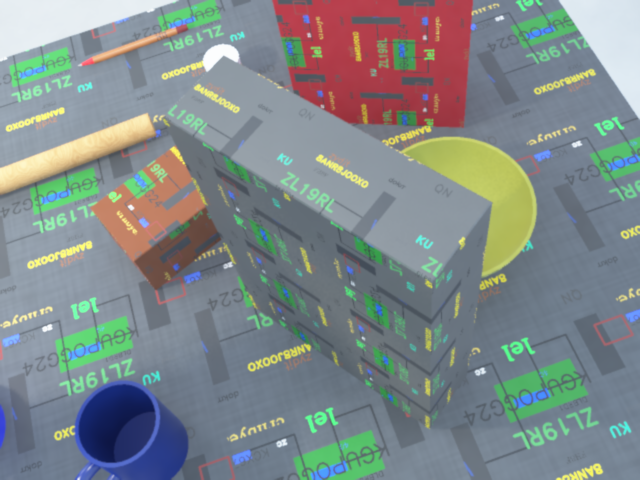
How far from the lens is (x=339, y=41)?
68.0 centimetres

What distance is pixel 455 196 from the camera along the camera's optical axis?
407 millimetres

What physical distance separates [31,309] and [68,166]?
15.1 cm

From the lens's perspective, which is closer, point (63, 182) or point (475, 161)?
point (475, 161)

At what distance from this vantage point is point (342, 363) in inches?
25.63

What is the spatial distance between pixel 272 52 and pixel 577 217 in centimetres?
36.3

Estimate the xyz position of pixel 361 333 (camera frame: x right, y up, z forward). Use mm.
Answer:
(29, -65, 541)

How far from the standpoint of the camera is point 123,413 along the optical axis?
0.65 metres

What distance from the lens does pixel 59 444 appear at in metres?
0.66

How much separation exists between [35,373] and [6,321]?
0.209 ft

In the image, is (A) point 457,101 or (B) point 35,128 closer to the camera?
(A) point 457,101

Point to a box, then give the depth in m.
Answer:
[338, 234], 0.418 m

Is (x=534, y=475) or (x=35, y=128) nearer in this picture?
(x=534, y=475)

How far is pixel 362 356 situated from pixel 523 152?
283mm

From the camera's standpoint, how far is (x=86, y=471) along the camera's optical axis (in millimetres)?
578

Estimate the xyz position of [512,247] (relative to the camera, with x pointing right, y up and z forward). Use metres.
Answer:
(0.165, -0.006, 0.670)

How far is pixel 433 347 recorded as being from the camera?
473mm

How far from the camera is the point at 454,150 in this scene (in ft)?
2.33
